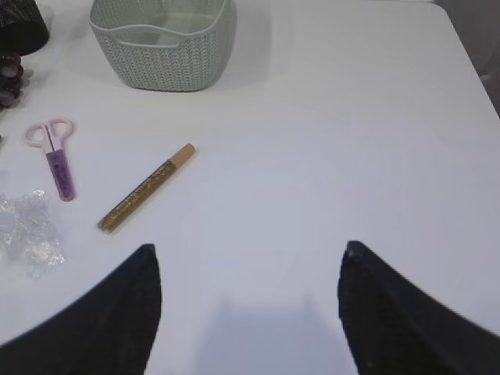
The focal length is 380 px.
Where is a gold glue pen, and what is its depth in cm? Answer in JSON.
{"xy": [146, 188], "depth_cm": 38.9}
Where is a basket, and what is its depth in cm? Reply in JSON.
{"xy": [164, 40], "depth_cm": 41.8}
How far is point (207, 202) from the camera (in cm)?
39.2
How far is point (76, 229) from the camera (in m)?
0.372
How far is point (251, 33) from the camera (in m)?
0.573
